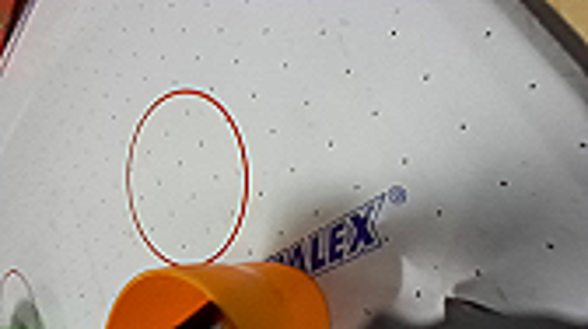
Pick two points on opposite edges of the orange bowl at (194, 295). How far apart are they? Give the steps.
True span ≈ 9.1 cm
Endpoints: (120, 295), (323, 295)
Span in pixels = 323 - 120 = 203 px
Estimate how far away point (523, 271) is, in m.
0.12
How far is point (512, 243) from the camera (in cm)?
11.8
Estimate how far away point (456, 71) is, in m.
0.13
